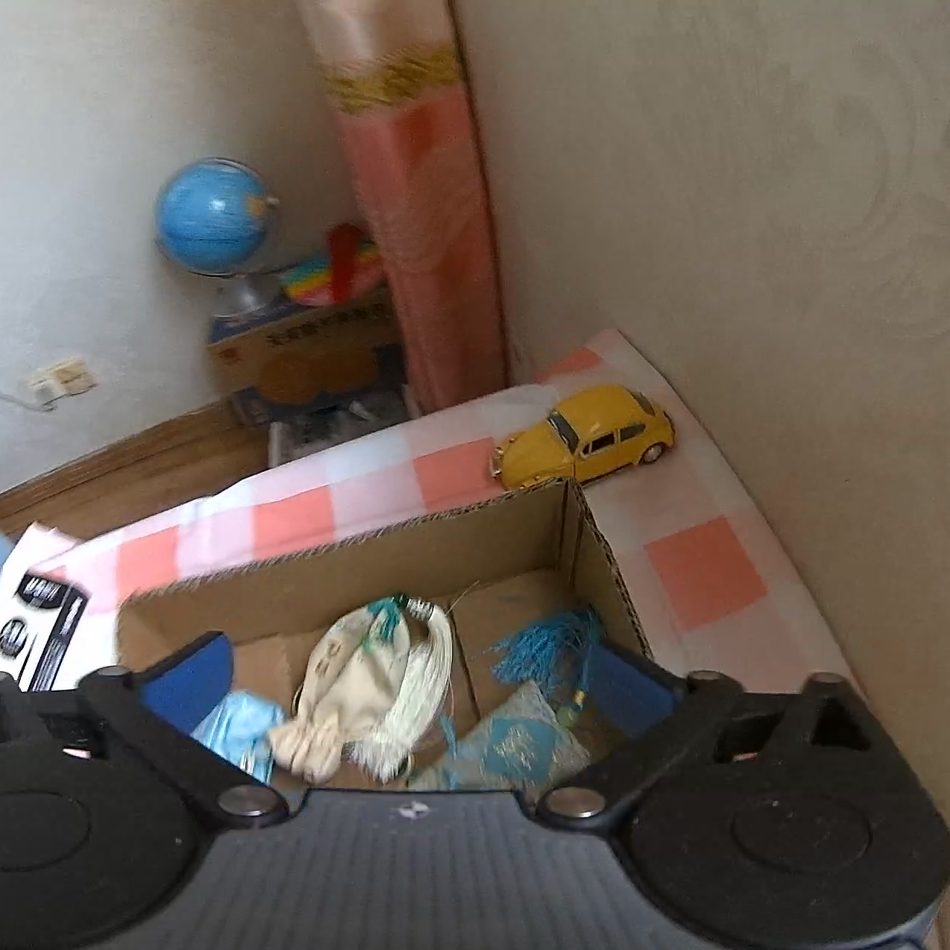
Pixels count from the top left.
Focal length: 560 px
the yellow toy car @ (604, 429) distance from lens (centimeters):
29.8
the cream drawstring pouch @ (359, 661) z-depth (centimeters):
23.2
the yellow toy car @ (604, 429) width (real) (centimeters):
4.9
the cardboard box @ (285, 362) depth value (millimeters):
920
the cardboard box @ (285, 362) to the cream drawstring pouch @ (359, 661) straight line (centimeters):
78.5
